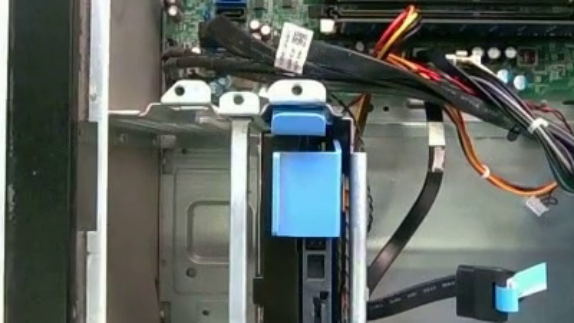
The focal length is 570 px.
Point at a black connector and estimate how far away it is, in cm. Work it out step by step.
Position in the image: (477, 282)
Edge pixels: (479, 319), (485, 267)
Size in the image = √((485 − 479)² + (319 − 267)²) = 52 px
Actual size ≈ 1.4 cm
Depth = focal length × actual size / size in the image = 570 × 1.4 / 52 = 15.3 cm
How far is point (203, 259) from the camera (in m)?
0.327
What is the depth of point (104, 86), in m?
0.166
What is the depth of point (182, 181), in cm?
32.7
